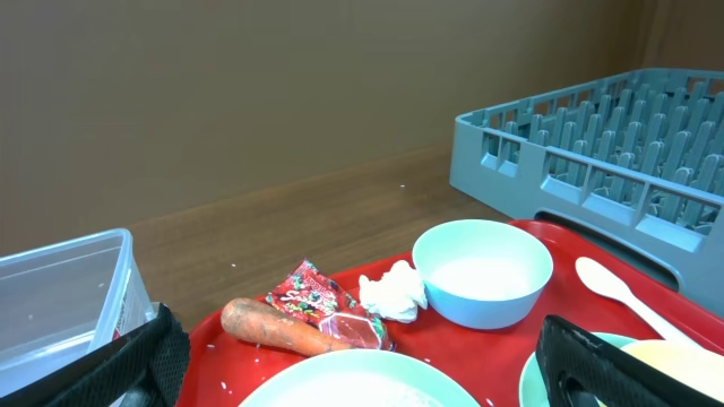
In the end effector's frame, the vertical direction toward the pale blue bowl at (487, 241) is down.
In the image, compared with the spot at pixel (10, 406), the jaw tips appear higher.
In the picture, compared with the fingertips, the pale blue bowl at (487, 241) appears higher.
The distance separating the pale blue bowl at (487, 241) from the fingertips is 31 centimeters.
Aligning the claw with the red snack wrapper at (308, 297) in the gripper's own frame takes 5 centimeters left and 16 centimeters down.
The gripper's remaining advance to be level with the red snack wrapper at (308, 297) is 20 centimeters.
